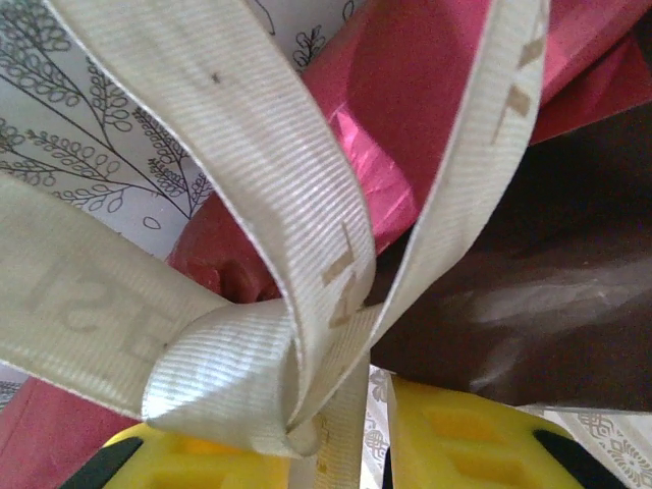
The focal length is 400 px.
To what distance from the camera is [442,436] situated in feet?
0.210

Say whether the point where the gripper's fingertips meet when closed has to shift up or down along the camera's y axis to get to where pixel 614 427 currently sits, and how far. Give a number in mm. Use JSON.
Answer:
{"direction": "down", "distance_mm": 213}

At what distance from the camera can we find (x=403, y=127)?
6.6 centimetres

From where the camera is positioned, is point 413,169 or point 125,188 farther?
point 125,188

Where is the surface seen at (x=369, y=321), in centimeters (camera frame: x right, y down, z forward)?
(0.7, 1.3, 6.6)

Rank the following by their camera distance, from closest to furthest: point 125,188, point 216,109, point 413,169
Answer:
point 216,109 → point 413,169 → point 125,188

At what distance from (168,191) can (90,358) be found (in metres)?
0.049

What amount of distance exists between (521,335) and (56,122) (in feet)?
0.316

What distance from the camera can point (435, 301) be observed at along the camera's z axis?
0.080 m

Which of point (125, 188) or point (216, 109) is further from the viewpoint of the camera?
point (125, 188)

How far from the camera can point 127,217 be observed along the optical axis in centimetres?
9.8

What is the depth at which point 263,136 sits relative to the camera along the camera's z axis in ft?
0.157

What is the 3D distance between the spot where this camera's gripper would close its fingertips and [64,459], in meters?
0.067

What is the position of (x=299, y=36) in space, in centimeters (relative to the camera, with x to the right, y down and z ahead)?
(-0.7, -4.5, 8.5)

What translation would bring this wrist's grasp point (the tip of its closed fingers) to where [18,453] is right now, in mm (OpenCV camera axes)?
(-80, 18, 6)

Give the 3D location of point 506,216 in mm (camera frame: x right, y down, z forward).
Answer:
(36, -6, 79)

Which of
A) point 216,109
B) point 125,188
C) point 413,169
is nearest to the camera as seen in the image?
point 216,109

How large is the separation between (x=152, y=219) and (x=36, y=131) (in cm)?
3.6

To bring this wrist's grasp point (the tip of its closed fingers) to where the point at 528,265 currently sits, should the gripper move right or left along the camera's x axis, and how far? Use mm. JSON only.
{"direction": "right", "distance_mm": 37}

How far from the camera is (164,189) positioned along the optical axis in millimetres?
98

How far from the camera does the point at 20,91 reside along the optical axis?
0.065 metres

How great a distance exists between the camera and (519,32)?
44 millimetres

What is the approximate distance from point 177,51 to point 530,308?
0.072 metres

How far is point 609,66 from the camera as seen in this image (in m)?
0.059
